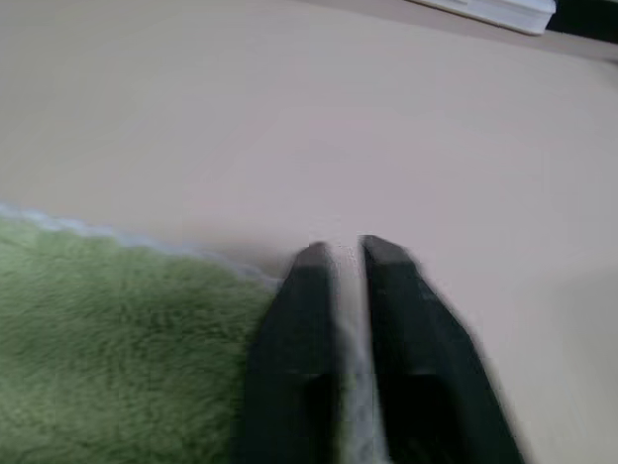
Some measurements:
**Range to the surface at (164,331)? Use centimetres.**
8.2 cm, roughly.

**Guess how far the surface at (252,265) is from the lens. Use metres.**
I'd estimate 0.098 m.

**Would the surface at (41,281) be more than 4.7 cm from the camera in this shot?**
yes

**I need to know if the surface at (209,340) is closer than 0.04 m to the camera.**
no

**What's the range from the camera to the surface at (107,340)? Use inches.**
Approximately 3.2 in.

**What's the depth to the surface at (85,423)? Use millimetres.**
Around 71 mm.

